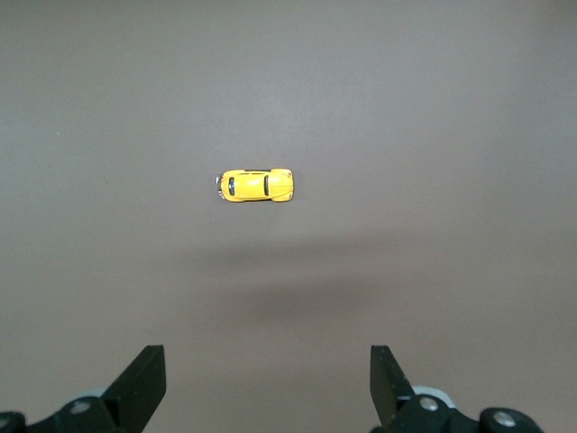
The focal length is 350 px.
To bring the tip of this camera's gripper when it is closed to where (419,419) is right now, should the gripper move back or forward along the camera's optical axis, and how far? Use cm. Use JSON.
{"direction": "back", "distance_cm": 6.7}

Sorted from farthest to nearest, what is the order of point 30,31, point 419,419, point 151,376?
point 30,31, point 151,376, point 419,419

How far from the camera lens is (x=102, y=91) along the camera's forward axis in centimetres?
51.1

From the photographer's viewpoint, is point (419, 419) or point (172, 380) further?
point (172, 380)

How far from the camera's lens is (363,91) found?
50.9 centimetres

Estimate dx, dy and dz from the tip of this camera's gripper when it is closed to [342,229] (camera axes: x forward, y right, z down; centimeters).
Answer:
(37.5, 8.9, -4.8)

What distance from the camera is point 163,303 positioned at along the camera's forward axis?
0.557 m

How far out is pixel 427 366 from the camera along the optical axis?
22.47 inches

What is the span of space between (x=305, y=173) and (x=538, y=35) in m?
0.388

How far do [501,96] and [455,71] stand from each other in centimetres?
7.8

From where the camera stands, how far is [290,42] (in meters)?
0.500

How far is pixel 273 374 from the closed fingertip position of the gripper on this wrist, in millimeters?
452

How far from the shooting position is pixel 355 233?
1.771 feet

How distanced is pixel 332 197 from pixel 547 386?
480mm

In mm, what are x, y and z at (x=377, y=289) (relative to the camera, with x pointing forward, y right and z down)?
(552, 136, 109)

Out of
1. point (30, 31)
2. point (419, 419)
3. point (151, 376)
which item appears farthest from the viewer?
point (30, 31)

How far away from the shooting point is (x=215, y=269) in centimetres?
54.9

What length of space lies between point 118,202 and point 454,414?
1.774ft

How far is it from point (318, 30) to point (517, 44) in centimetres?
28.7

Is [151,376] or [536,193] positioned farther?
[536,193]

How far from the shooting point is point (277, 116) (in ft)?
1.692

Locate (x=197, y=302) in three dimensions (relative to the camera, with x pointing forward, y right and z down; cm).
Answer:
(55.7, -14.9, 13.1)

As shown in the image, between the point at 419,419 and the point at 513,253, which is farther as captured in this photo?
the point at 513,253

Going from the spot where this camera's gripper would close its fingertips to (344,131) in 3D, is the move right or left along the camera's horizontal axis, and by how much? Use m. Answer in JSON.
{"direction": "right", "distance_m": 0.090}

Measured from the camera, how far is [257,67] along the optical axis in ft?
1.657

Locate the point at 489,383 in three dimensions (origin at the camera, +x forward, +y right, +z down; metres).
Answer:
(0.575, 0.330, 0.271)

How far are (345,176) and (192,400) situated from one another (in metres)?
0.447
